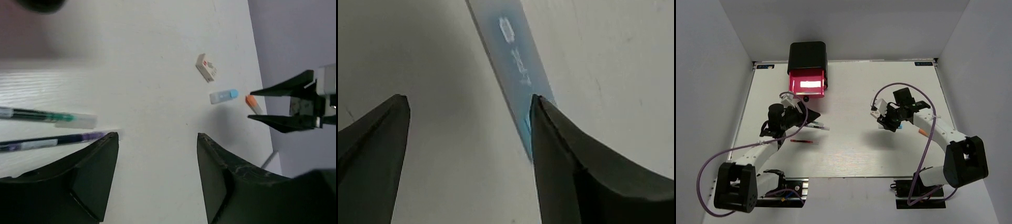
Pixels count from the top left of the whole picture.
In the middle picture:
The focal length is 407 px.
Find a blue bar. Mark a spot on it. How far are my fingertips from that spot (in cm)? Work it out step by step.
Where the fingertips would meet: at (468, 104), depth ≈ 14.9 cm
Blue bar: at (513, 59), depth ≈ 21.4 cm
Forward = object depth - fingertip depth = 21.4 - 14.9 = 6.5 cm
Right of the fingertips ≈ 2.1 cm
Down from the fingertips ≈ -1.6 cm
Distance = √(forward² + right² + down²) = √(6.5² + 2.1² + (-1.6)²) = 7.0 cm
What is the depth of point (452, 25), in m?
0.210
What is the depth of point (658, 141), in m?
0.250
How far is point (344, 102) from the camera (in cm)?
21.7
